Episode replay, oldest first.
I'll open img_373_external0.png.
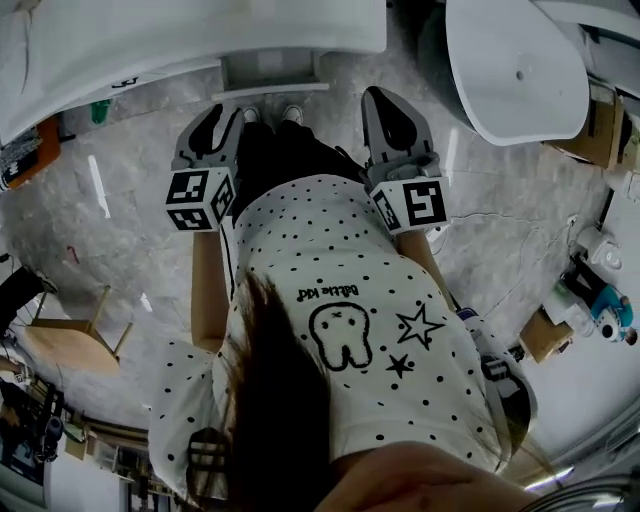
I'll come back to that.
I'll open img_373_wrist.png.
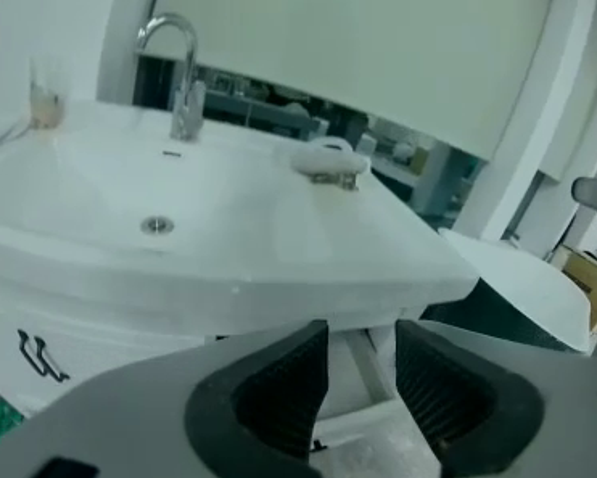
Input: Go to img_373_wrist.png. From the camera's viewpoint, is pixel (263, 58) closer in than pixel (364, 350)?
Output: No
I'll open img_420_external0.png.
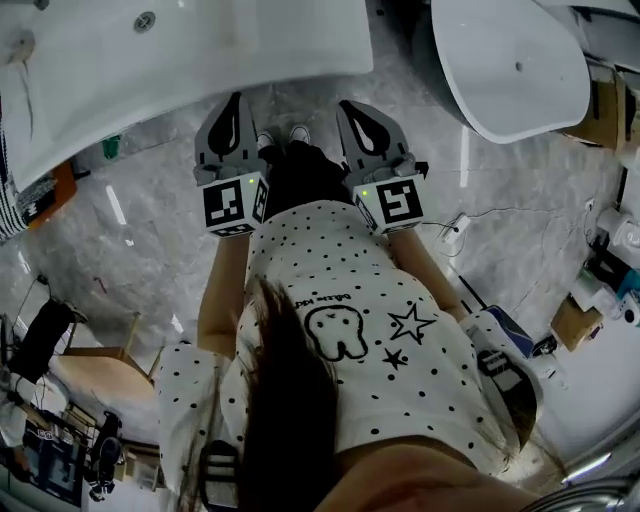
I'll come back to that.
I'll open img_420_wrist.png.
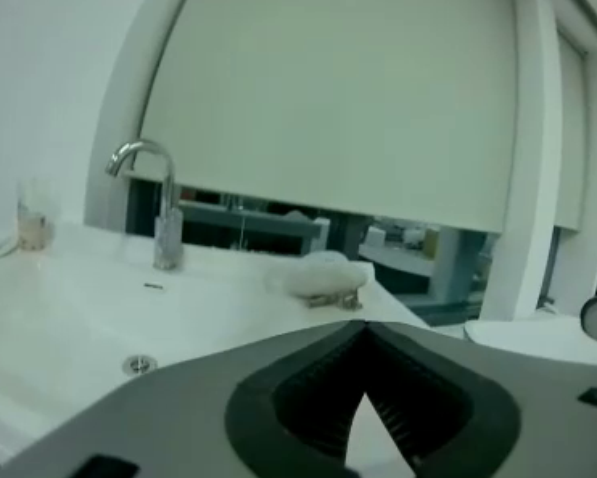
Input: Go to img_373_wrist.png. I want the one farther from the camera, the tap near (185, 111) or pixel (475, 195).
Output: Pixel (475, 195)
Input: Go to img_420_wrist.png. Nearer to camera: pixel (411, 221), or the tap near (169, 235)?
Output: The tap near (169, 235)
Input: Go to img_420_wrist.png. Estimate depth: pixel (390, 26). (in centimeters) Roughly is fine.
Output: 68 centimeters
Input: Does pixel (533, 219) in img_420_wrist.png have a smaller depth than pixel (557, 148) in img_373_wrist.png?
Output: Yes
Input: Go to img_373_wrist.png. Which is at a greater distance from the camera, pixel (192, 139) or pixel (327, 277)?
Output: Pixel (192, 139)
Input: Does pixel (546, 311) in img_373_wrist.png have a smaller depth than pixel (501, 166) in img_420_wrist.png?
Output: Yes
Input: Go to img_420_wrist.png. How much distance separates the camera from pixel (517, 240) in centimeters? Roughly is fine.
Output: 85 centimeters
